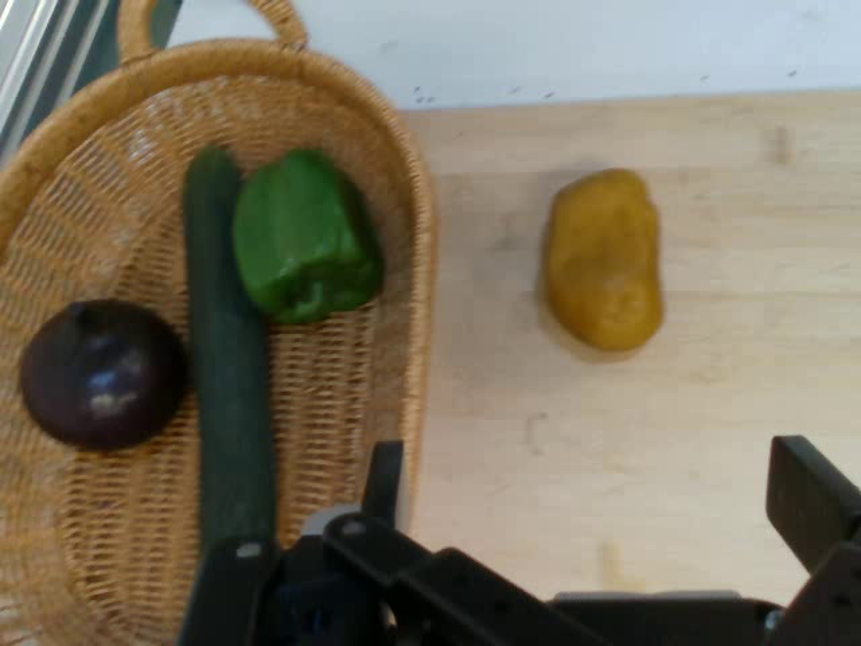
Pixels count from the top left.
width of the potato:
5.6 centimeters
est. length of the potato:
9.1 centimeters
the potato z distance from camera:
38.8 centimeters
